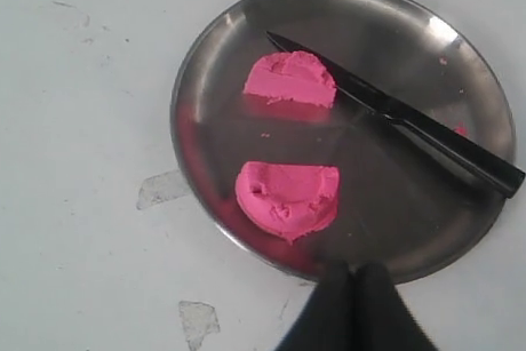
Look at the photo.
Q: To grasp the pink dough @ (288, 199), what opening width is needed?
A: 6.7 cm.
